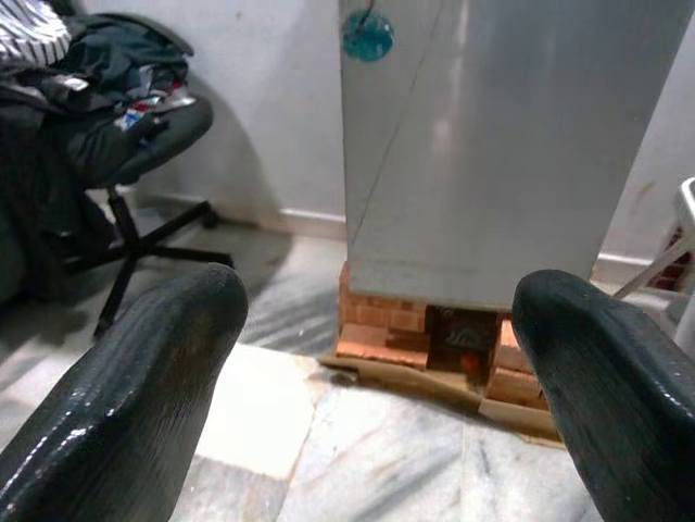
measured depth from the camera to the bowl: not in this picture
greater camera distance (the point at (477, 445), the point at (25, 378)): the point at (25, 378)
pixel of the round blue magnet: (369, 33)
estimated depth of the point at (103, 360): 6cm
